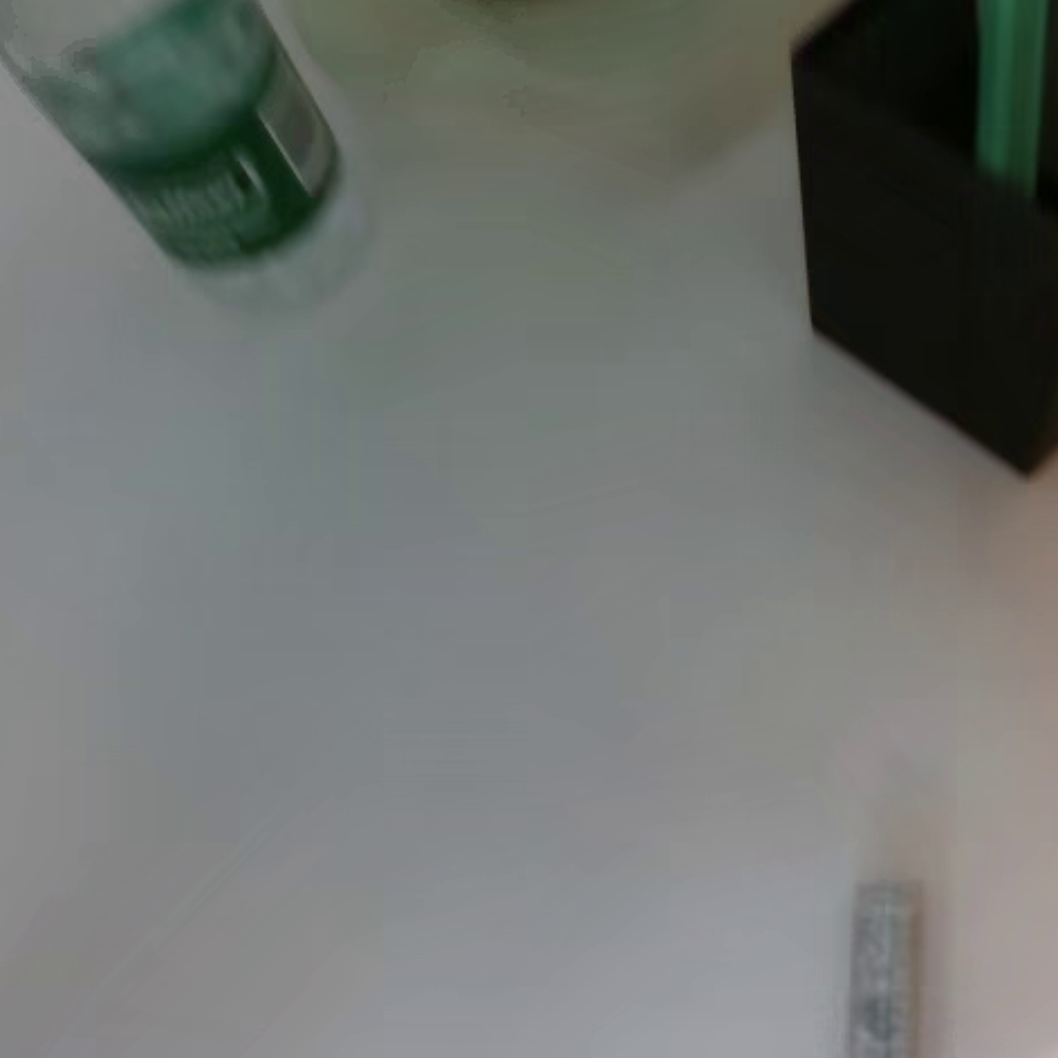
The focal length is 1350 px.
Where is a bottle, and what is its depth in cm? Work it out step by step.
Location: (171, 81)
Edge pixels: (99, 174), (273, 29)
Size in pixels = sqrt((273 - 99)^2 + (174 - 29)^2) = 226 px
Real size ≈ 5.7 cm
Depth = focal length * real size / size in pixels = 1350 * 5.7 / 226 = 34.0 cm
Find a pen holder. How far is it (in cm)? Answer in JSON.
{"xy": [1007, 305], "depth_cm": 27.9}
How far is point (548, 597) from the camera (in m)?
0.348
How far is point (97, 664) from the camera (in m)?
0.367
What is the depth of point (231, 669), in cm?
35.8
